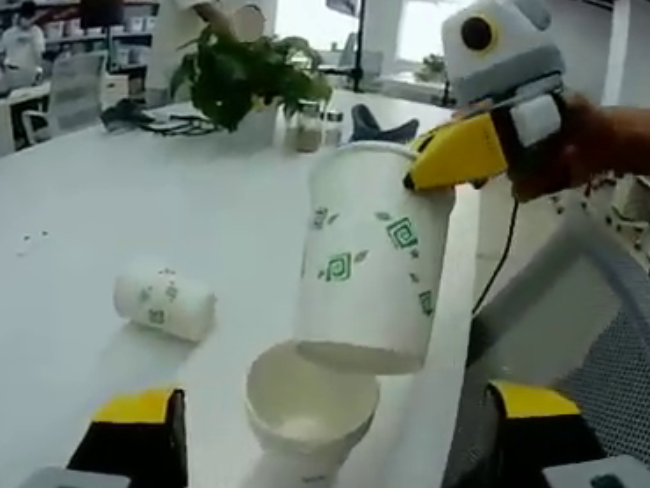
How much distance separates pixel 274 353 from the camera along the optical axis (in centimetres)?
20.4

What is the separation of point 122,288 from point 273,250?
0.744 ft

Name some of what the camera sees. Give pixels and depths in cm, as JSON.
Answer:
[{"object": "standing cup", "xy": [310, 404], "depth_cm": 19.5}]

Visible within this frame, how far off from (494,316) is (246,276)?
0.293 metres

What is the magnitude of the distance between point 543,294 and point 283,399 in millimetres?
281

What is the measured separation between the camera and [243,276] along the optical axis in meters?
0.442

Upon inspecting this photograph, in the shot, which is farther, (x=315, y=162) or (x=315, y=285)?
(x=315, y=162)

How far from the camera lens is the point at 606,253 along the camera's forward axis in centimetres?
25.7

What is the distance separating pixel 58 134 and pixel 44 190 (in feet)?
5.678

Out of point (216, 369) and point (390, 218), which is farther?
point (216, 369)

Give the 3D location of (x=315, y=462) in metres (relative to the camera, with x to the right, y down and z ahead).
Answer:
(-0.006, 0.122, 0.181)

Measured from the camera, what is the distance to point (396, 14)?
4692 mm

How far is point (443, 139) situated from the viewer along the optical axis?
0.461 feet

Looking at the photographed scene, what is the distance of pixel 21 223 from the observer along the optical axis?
0.475m

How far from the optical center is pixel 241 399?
29.1 centimetres

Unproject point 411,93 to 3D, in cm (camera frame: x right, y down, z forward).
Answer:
(84.6, -145.0, 333.6)

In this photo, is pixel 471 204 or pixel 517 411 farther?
pixel 471 204

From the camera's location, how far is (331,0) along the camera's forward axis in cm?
185.5
